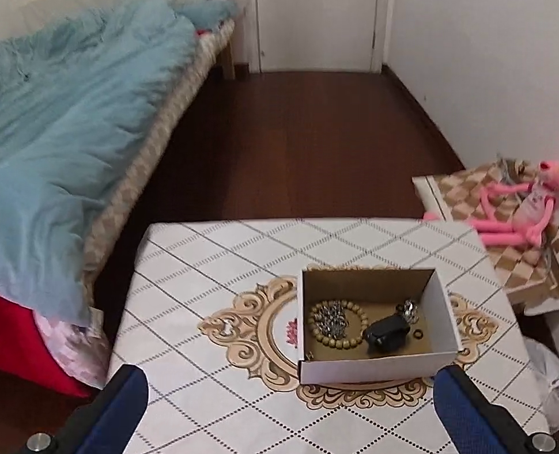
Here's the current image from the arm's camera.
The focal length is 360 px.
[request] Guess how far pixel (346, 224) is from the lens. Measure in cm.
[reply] 58 centimeters
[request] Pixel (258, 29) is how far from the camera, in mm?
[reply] 2133 millimeters
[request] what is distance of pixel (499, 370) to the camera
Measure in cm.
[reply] 37 centimeters
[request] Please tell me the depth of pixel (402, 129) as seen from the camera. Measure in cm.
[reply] 172 centimeters
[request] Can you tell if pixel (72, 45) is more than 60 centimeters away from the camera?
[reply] Yes
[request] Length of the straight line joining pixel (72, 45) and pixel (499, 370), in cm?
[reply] 206 centimeters
